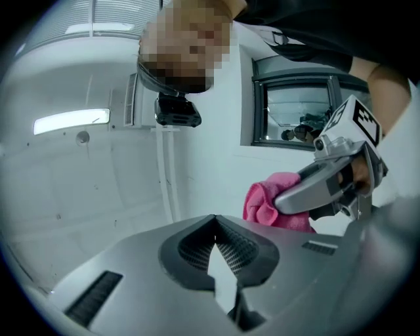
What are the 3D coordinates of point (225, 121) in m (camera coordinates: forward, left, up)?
(0.983, -0.150, 0.500)

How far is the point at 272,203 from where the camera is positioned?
3.99 inches

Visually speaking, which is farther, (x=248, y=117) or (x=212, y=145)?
(x=212, y=145)

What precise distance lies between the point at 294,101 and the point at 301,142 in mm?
409

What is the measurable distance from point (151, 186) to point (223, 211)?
155.7 cm

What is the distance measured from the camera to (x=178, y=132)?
172.5cm

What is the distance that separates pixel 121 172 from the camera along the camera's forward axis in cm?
144.2

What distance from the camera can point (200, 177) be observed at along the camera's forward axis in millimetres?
1466

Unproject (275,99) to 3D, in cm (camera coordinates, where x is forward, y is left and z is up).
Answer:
(78.1, -64.6, 69.0)

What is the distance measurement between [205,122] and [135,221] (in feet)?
7.684

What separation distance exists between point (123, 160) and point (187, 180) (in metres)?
1.256

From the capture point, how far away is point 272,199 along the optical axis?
4.03 inches

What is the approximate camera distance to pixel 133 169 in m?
1.593

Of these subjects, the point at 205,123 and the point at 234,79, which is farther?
the point at 205,123

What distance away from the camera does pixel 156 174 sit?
6.302 ft

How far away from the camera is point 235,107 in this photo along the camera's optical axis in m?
0.854

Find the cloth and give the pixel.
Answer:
(266, 204)

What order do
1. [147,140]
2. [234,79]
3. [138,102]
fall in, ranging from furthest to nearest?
1. [147,140]
2. [138,102]
3. [234,79]
